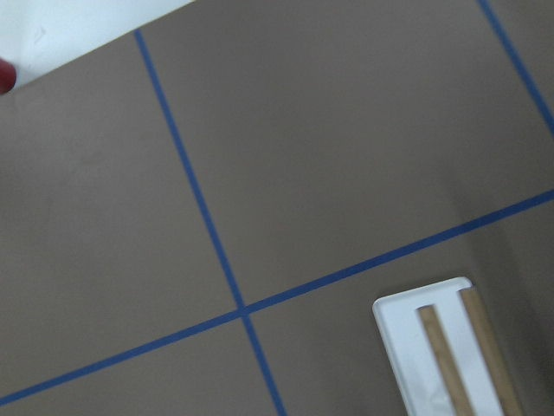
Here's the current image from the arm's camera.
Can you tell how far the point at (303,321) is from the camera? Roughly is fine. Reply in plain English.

In camera coordinates, the point at (303,321) has a depth of 18 inches.

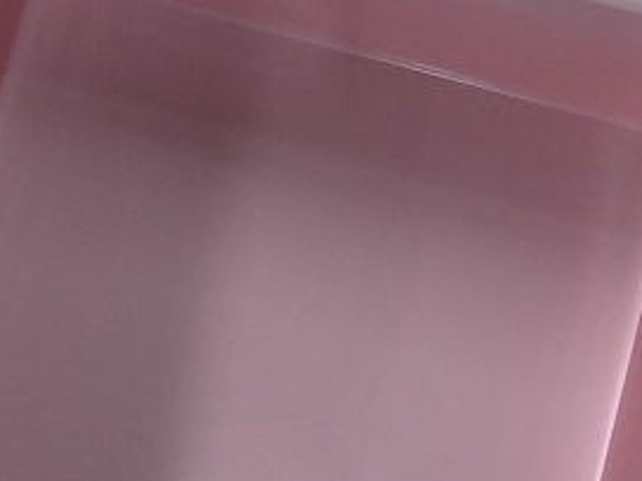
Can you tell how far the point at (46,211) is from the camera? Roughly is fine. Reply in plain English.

In camera coordinates, the point at (46,211) has a depth of 14 inches.

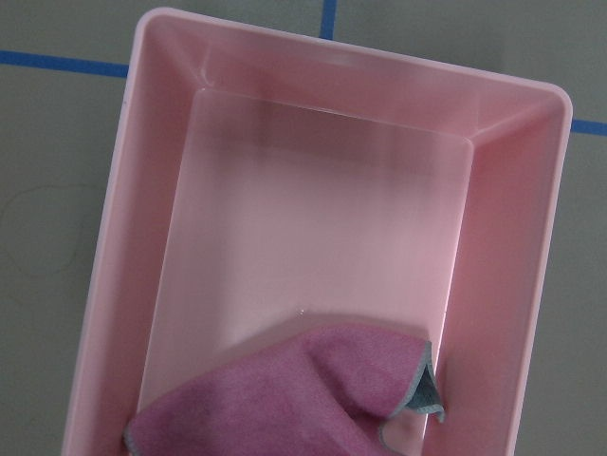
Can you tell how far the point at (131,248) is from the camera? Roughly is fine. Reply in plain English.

In camera coordinates, the point at (131,248) has a depth of 11 inches.

